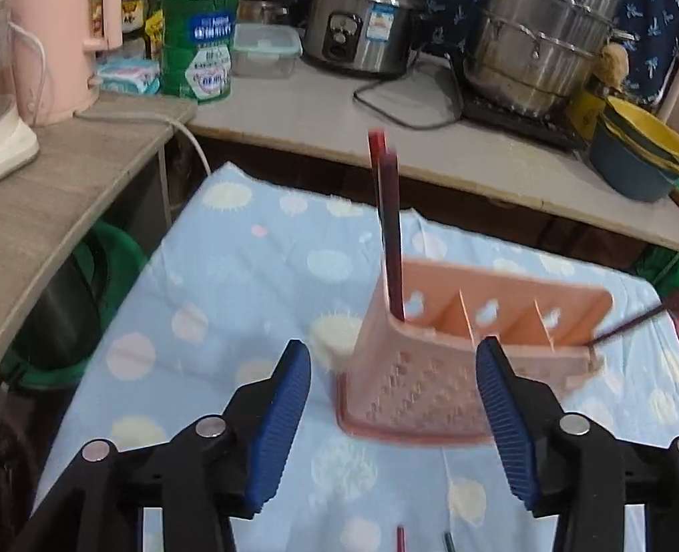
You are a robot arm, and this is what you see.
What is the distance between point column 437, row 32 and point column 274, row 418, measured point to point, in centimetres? 112.9 cm.
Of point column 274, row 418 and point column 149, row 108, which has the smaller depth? Point column 274, row 418.
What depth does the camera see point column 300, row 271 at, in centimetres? 42.0 cm.
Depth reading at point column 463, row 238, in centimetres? 50.7 cm.
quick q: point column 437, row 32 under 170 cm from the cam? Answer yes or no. Yes.
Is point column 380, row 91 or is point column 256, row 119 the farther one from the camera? Point column 380, row 91.
